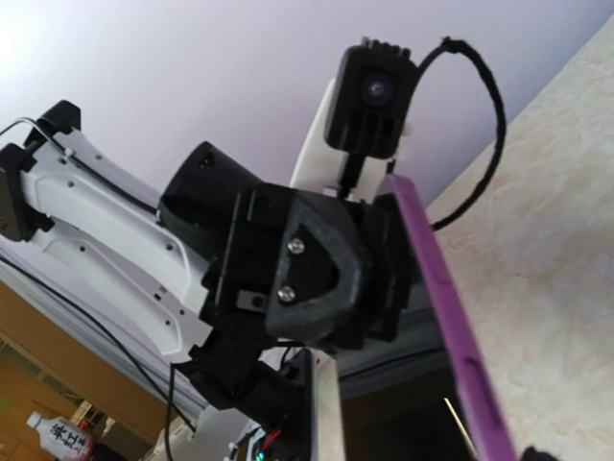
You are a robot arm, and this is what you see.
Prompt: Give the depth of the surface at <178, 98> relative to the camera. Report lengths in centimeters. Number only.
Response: 65

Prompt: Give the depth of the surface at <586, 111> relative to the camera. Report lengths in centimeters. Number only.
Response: 46

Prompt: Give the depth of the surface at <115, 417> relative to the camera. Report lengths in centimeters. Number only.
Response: 156

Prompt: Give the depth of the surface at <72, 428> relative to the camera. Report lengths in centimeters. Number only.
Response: 87

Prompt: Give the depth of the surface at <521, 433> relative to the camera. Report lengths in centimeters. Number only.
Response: 28

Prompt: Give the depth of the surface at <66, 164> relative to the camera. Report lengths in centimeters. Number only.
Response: 36

